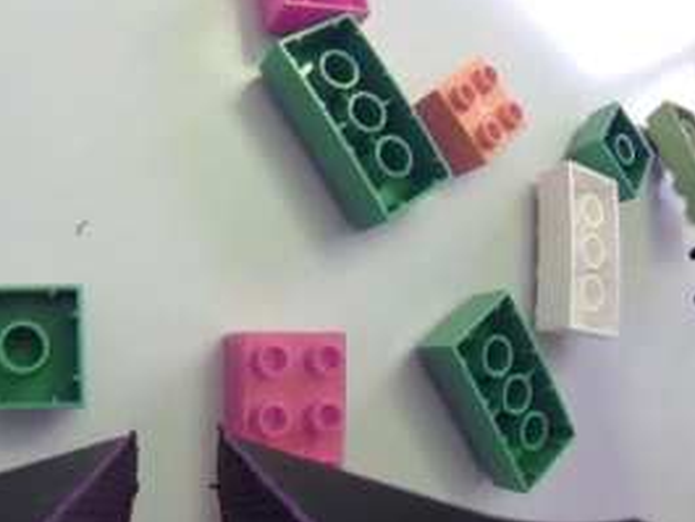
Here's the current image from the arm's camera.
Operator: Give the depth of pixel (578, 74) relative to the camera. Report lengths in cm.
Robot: 27.1
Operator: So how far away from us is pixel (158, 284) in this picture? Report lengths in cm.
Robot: 16.8
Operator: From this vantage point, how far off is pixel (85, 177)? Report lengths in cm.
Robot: 16.2
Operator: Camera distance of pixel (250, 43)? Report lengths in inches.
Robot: 7.6
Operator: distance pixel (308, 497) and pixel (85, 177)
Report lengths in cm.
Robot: 13.1
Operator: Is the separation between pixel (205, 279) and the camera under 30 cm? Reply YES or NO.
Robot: YES
